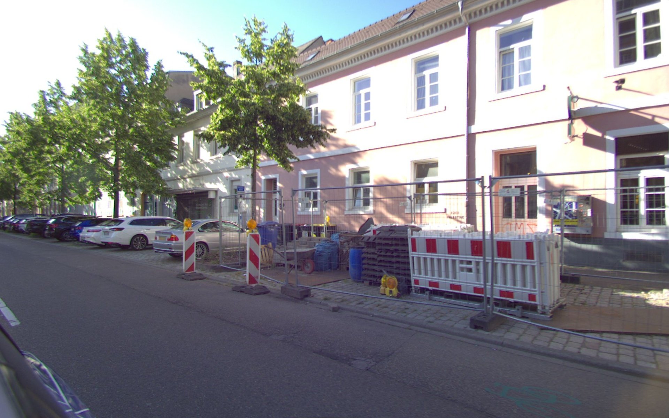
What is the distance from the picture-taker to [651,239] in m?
8.69

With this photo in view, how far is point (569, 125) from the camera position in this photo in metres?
9.83

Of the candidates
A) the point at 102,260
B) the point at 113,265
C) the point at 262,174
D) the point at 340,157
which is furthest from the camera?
the point at 262,174

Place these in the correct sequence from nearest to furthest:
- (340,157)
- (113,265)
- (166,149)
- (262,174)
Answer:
(113,265), (340,157), (262,174), (166,149)

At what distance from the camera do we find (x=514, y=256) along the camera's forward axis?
5.15 metres

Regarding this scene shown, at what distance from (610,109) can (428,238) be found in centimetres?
721

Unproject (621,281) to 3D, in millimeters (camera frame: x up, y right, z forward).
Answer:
(-1551, 6330, 7535)

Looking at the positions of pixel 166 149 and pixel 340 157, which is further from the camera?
pixel 166 149

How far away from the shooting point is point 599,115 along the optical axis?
939 cm

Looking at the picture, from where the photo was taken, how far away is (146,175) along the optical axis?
1912 centimetres

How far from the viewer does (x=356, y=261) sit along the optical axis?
9.19 meters

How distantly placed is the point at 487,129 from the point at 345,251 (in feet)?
20.3

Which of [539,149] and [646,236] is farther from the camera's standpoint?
[539,149]

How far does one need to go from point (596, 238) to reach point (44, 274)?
14815 millimetres

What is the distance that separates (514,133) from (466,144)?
1470 millimetres

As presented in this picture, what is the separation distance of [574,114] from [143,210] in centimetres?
3107

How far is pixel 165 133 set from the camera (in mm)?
21814

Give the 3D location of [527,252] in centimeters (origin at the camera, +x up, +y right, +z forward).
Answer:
(-63, 285, 500)

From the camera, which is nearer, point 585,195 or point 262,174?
point 585,195

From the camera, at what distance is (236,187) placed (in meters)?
18.8

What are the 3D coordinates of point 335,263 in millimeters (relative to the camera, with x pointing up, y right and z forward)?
(-1476, 170, 9479)

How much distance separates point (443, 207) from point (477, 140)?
244 centimetres

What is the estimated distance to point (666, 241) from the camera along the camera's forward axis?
8500 millimetres
